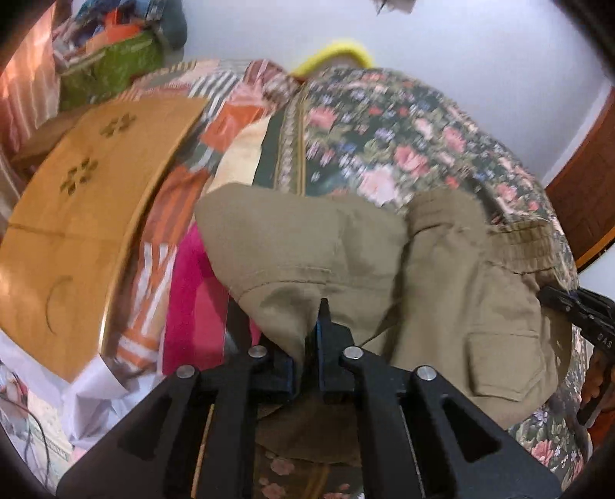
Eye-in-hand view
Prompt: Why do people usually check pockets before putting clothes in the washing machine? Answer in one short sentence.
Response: They want to avoid washing things like coins, tissues or keys by mistake.

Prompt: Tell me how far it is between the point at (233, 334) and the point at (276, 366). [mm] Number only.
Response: 78

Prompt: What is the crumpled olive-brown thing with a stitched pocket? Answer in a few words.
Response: A piece of clothing

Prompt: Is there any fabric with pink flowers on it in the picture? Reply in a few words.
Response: Yes, there is

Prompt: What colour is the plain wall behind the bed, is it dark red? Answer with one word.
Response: White

